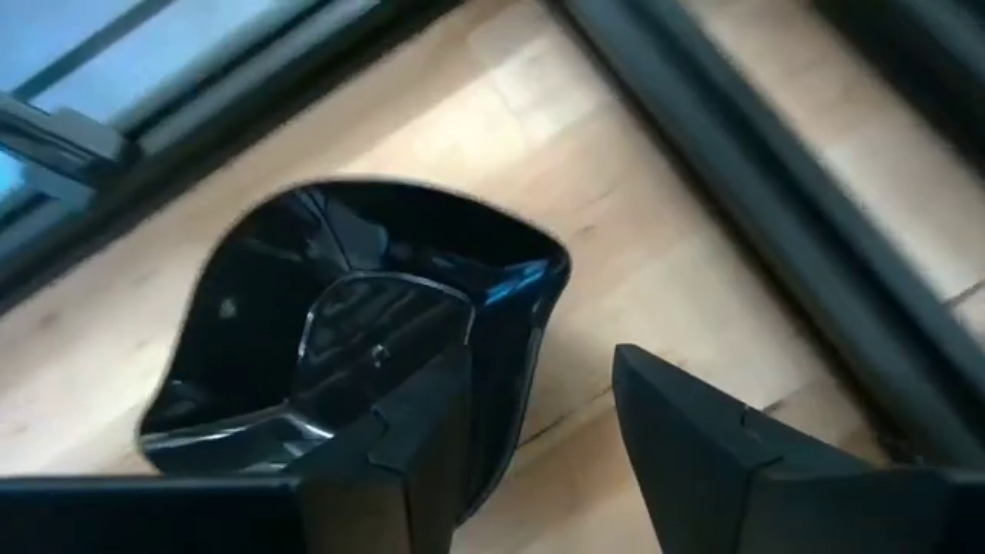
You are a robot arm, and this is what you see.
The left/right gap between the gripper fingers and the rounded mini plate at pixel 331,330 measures 55 mm left.
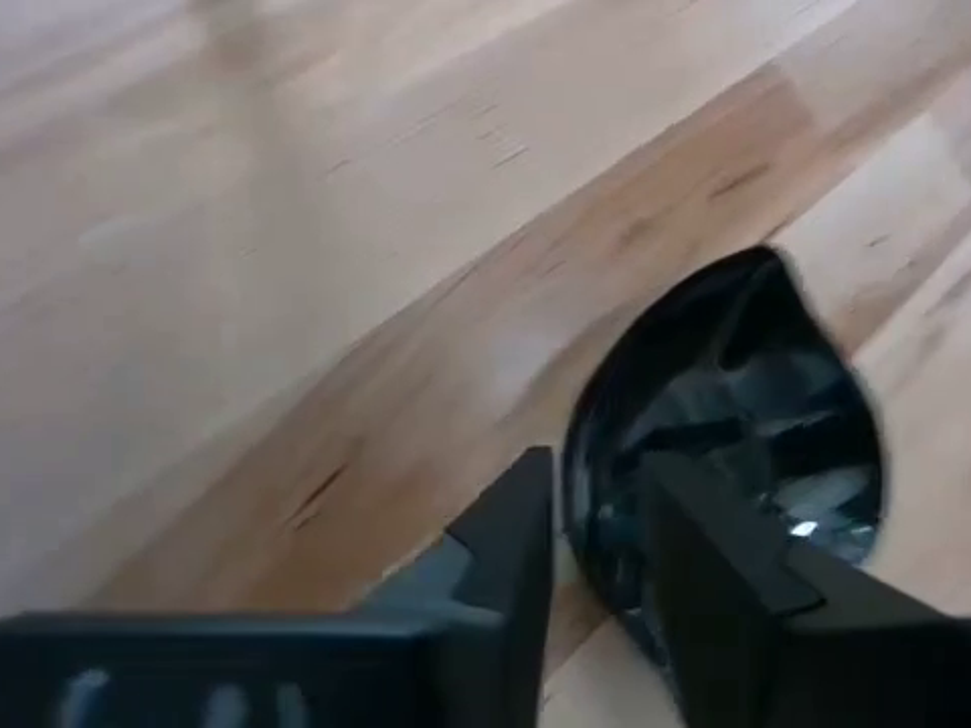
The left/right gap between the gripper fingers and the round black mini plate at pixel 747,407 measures 34 mm right.
